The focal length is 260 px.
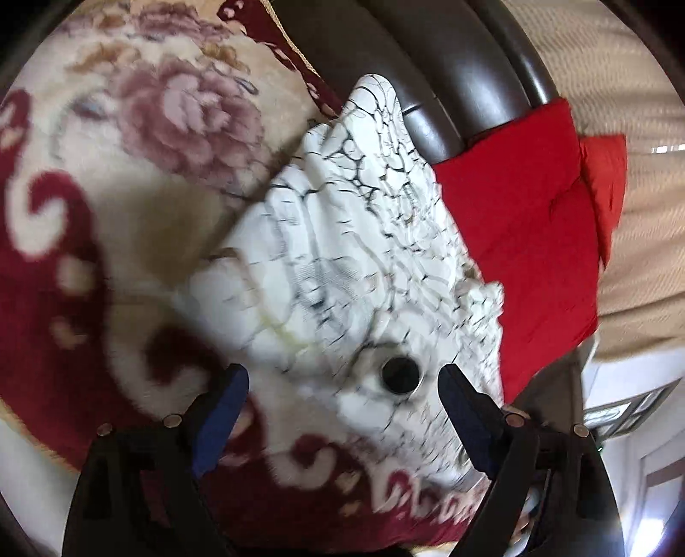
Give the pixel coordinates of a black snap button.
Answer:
(400, 375)

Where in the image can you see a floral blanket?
[128, 179]

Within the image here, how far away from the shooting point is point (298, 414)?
13.2cm

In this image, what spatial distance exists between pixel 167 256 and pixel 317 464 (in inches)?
5.48

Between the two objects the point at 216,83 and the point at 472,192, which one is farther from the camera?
the point at 472,192

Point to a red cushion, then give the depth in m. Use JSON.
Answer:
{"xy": [526, 239], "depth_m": 0.453}

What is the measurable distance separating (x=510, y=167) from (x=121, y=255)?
592 mm

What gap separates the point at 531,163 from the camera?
1.279 ft

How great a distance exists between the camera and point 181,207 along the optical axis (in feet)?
0.373

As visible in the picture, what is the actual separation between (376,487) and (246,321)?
151 mm

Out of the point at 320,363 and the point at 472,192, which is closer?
the point at 320,363

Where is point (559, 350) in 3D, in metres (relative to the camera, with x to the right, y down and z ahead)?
(0.639, 0.165, 0.562)

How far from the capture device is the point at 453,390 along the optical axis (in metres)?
0.094

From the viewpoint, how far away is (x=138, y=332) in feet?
0.291

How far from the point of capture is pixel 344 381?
151 millimetres

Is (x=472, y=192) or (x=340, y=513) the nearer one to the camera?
(x=340, y=513)

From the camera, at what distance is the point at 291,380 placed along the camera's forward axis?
0.445 feet

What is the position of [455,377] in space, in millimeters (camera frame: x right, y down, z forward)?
(46, 34, 97)

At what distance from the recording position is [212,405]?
7.6cm

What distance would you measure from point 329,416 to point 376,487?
7.6 cm
